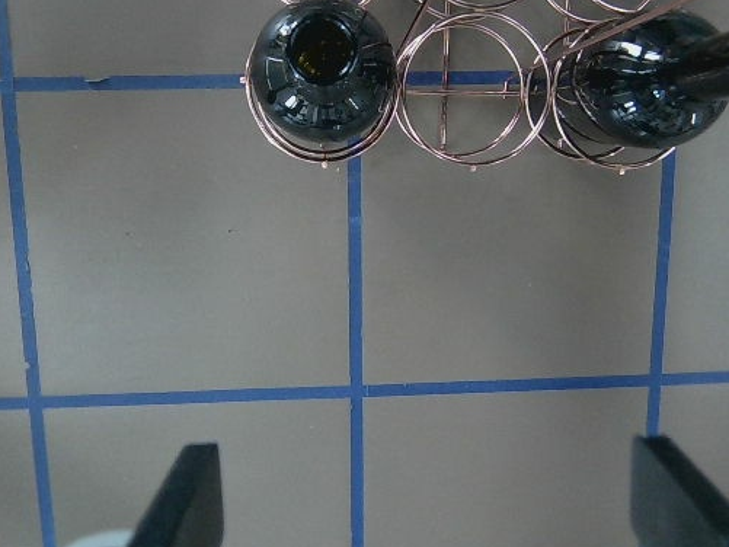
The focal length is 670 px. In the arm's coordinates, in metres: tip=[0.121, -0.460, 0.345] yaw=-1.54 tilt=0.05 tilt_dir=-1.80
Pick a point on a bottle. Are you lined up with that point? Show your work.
Bottle: at (320, 74)
Where the gripper would land: (368, 234)
Gap right in the image ≈ -0.024 m
Gap up in the image ≈ 0.097 m
Image right, in the arm's axes = (cos(yaw), sin(yaw)) = (cos(-1.54), sin(-1.54)) = (0.031, -1.000)
Image up, in the arm's axes = (-sin(yaw), cos(yaw)) = (1.000, 0.031)
Move = gap right × image right + gap up × image up = -0.024 × (0.031, -1.000) + 0.097 × (1.000, 0.031) = (0.096, 0.027) m
Target = tip + move = (0.121, -0.460) + (0.096, 0.027) = (0.217, -0.433) m
Distance to move = √(0.096² + 0.027²) = 0.100 m
Lined up (within 0.02 m)? 0.100 ≥ 0.02, so no
